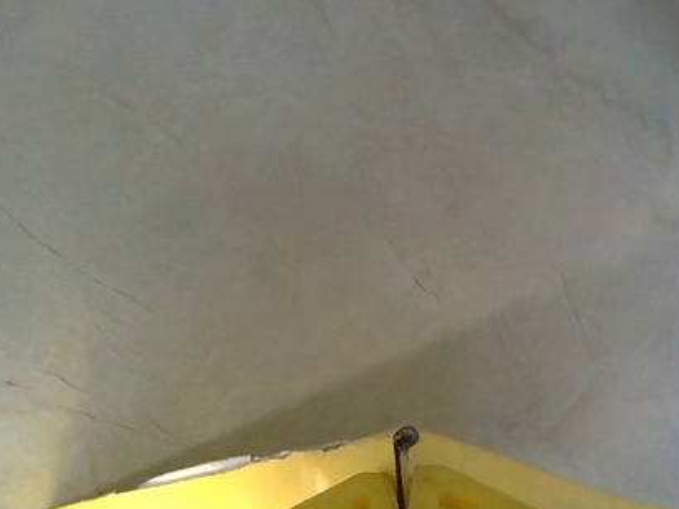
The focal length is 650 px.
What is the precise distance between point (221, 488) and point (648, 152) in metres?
0.176

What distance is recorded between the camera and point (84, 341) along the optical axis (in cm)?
15.6

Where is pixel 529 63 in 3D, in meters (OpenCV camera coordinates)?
(0.051, -0.052, 0.171)

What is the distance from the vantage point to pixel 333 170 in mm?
162

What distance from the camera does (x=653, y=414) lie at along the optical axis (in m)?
0.329

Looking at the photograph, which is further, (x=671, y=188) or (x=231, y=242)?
(x=671, y=188)

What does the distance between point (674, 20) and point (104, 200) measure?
168 mm

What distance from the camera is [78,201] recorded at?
0.454 feet

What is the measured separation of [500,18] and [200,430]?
0.138 metres

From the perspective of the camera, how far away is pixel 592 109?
191 millimetres

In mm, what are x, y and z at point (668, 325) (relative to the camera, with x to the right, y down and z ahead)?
(152, 33, 285)

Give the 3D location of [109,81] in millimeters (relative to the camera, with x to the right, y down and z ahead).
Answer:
(-44, -33, 129)

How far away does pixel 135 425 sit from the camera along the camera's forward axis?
0.176 meters

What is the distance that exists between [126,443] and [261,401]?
0.038m

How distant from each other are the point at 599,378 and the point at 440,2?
0.196 meters

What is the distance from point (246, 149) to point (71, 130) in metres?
0.036

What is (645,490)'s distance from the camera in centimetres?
38.4

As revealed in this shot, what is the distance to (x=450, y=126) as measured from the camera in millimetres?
170

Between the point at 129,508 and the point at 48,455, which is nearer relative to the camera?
the point at 129,508

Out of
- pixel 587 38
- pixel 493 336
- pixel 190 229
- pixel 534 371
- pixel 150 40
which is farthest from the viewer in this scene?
pixel 534 371

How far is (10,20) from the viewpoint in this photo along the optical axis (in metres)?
0.117

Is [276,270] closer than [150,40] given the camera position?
No

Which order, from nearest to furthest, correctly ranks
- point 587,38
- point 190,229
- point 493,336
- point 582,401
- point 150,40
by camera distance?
point 150,40
point 190,229
point 587,38
point 493,336
point 582,401
